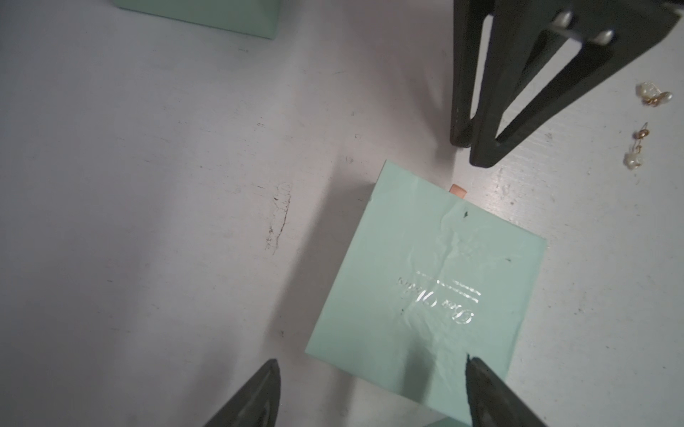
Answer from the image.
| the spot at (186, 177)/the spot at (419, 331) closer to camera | spot at (419, 331) |
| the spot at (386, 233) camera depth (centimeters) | 11.5 |
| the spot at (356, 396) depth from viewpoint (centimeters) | 13.7 |
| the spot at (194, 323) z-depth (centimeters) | 13.1 |
